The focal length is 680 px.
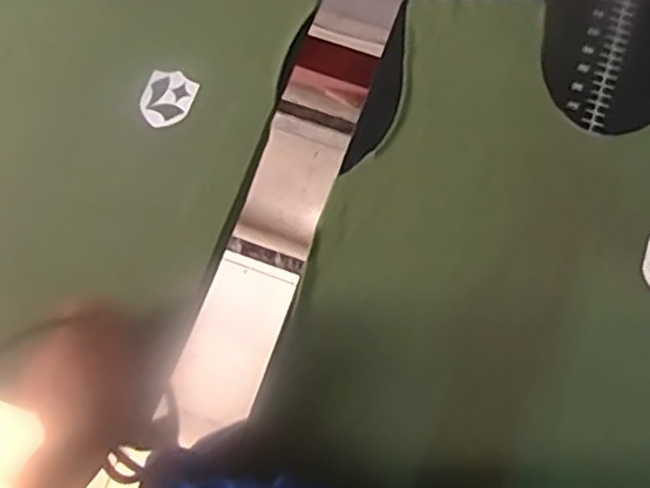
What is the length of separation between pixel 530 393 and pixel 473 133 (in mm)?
234

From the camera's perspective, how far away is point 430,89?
627 mm

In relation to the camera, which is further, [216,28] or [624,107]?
[216,28]

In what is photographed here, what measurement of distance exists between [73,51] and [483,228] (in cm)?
43.8

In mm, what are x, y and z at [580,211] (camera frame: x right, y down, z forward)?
(235, -30, 611)

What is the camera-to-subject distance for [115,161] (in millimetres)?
656

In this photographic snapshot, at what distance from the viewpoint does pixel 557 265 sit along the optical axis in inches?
24.18

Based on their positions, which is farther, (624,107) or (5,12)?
(5,12)

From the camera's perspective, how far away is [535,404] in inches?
23.72

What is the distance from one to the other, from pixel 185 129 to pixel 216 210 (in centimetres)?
8.5

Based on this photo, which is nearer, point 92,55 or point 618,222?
point 618,222

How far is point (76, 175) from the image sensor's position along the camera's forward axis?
0.66m

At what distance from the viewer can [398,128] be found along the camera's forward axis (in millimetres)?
631

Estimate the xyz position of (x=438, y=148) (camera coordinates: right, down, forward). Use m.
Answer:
(0.106, -0.090, 0.622)

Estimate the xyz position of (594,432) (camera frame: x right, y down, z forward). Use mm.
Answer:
(227, 154, 585)

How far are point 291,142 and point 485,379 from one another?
0.92 metres

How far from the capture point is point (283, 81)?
659 millimetres

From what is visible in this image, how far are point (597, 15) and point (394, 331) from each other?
35.5 centimetres

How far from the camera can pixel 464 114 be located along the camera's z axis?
620mm

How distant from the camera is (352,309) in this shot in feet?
2.00

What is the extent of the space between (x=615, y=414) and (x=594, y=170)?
21.0 cm
